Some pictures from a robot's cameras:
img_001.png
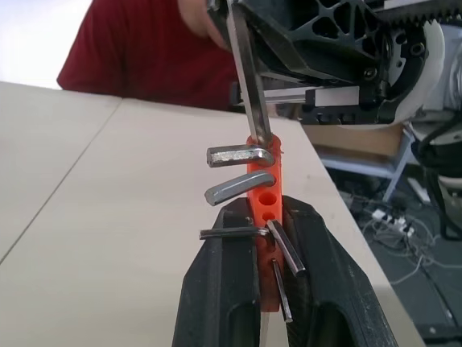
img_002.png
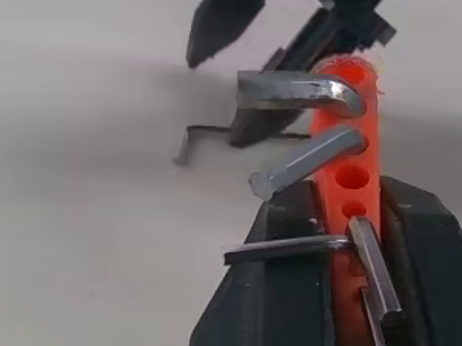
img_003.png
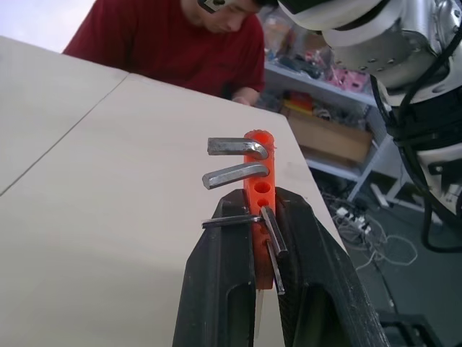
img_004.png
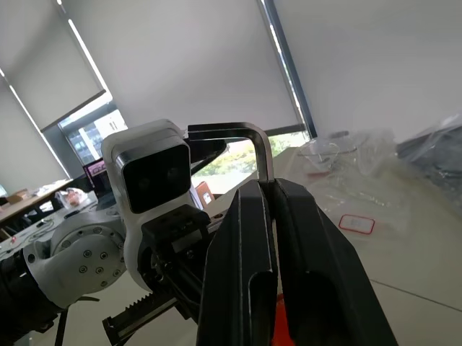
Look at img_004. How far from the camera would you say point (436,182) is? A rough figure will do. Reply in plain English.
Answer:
Point (436,182) sits 16 inches from the camera.
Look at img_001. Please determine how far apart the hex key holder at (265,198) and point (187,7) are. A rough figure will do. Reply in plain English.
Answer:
The estimated distance from point (187,7) to the hex key holder at (265,198) is 26 inches.
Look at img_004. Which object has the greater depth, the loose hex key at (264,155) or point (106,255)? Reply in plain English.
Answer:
Between point (106,255) and the loose hex key at (264,155), the one that lies farther from the camera is point (106,255).
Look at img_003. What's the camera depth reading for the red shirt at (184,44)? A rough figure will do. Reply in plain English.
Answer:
From where the picture was taken, the red shirt at (184,44) is about 31 inches away.
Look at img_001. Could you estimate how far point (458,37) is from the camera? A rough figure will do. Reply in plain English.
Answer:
The estimated depth of point (458,37) from the camera is 8 inches.
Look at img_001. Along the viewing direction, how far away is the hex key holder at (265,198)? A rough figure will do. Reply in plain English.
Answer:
From the lens, the hex key holder at (265,198) is about 3 inches away.
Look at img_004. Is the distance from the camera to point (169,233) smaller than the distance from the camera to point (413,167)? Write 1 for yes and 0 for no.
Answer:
1
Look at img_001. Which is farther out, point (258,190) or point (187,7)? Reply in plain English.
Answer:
Of point (258,190) and point (187,7), the more remote from the camera is point (187,7).
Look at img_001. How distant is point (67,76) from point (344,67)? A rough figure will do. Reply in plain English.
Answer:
The segment joining point (344,67) and point (67,76) has a length of 32 inches.
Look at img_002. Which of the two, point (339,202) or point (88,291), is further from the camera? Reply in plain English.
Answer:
Of the two, point (339,202) and point (88,291), the farther is point (88,291).
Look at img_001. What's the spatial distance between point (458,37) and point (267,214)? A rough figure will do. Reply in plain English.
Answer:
Point (267,214) lies at a distance from point (458,37) of about 8 inches.
